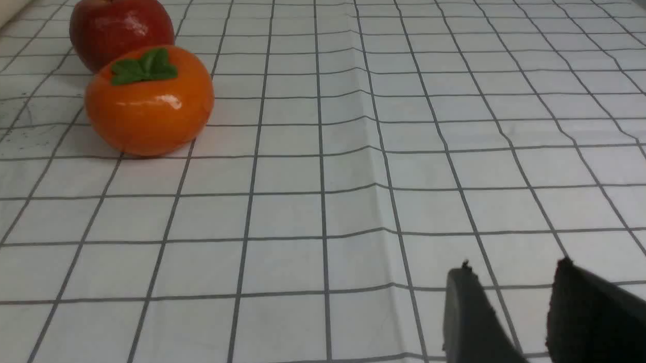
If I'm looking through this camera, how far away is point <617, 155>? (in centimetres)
It's about 33.7 cm away.
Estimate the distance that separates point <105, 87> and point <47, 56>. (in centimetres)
It's about 20.2 cm.
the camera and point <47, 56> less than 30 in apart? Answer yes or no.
yes
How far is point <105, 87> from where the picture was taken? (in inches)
About 12.0 in.
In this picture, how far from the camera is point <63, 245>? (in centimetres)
27.8 cm or so.
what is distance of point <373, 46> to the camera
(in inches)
Depth: 18.4 in.
